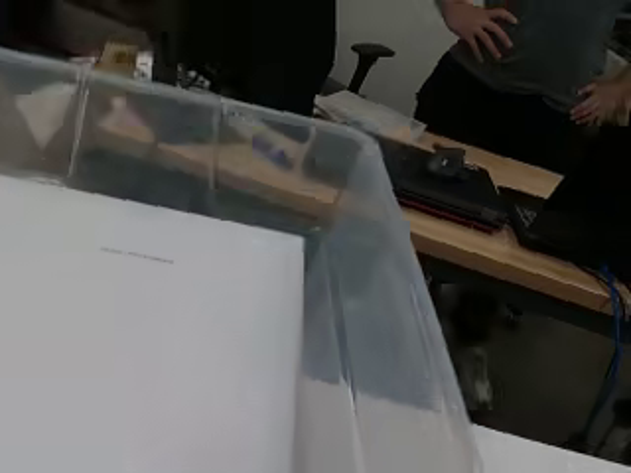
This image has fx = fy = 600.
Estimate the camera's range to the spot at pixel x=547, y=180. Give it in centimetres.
Depth: 139 centimetres.
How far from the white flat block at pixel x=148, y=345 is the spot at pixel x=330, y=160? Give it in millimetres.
It's about 175 millimetres.
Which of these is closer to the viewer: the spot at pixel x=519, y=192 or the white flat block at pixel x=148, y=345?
The white flat block at pixel x=148, y=345 is closer.
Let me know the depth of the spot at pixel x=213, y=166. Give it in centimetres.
About 38 centimetres from the camera.
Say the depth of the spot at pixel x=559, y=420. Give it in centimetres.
Its depth is about 177 centimetres.
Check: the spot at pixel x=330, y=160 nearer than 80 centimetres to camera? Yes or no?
yes
